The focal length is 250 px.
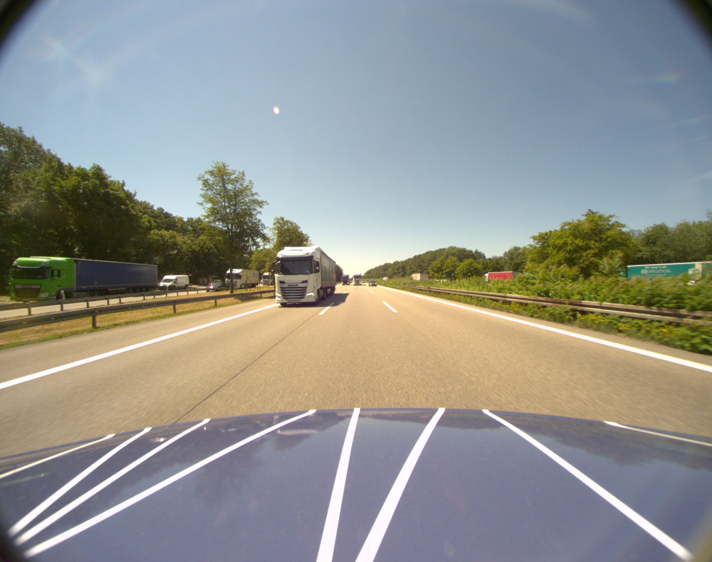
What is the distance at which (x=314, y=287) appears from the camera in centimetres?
1555

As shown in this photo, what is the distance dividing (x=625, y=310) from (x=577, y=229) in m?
37.1

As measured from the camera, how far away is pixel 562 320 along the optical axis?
8.02 meters

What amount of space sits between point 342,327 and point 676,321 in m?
8.17

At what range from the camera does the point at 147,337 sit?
805 centimetres

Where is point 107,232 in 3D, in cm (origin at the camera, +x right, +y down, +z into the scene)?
(-3116, -638, 3117)

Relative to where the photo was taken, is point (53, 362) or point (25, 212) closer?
point (53, 362)

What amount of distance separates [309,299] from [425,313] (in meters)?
7.10

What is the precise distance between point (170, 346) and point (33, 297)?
25218mm

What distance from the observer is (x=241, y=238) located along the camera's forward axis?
89.4 feet

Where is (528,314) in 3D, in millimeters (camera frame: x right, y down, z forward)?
(6552, 1162, 9597)

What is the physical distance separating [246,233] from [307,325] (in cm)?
2196

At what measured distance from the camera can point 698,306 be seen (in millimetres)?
5112

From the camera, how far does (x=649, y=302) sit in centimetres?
591

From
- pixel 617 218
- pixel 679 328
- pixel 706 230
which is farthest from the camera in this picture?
pixel 706 230

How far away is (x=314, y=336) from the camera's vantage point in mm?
7481

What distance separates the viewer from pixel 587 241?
32309 millimetres

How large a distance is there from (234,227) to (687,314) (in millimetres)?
30101

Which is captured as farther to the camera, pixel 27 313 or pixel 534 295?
pixel 27 313

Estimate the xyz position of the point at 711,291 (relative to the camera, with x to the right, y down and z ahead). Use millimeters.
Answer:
(7463, 169, 5278)

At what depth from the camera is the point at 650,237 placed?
64.9 meters

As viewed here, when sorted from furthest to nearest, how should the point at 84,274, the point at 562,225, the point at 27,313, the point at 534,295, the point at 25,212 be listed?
the point at 562,225 > the point at 25,212 > the point at 84,274 > the point at 27,313 > the point at 534,295
